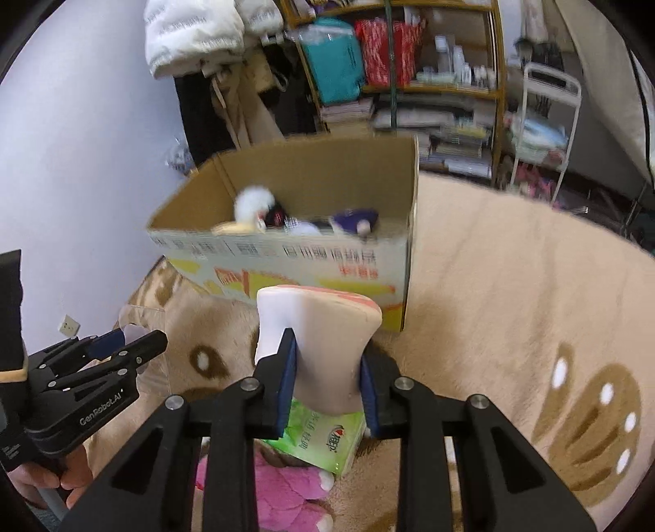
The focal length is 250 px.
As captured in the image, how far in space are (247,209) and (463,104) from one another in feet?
2.823

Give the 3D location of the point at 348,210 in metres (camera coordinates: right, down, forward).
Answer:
(0.026, -0.072, 0.291)

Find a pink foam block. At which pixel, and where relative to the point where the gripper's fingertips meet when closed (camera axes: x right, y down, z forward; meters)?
(328, 327), offset (0.000, -0.015, -0.032)

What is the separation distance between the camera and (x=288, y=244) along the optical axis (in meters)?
0.146

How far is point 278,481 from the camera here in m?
0.131

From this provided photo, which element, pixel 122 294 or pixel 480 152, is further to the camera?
pixel 122 294

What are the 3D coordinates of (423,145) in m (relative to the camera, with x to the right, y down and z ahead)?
(0.367, -0.478, 0.822)

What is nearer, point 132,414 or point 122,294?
point 132,414

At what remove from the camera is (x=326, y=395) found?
9.3cm

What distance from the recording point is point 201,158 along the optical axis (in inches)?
33.11

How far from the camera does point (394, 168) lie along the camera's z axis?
22.9 cm

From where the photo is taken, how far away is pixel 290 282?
183 mm

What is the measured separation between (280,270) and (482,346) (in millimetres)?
177

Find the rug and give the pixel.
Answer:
(512, 306)

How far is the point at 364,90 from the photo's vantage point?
0.706 metres

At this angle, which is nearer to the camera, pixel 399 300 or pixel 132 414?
pixel 399 300

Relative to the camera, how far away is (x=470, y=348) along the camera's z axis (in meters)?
0.181

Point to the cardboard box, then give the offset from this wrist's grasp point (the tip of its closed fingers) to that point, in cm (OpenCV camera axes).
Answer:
[295,261], offset (-2.1, -4.3, 3.0)

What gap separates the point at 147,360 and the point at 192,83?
3.062ft

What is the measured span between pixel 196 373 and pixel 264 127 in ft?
3.040
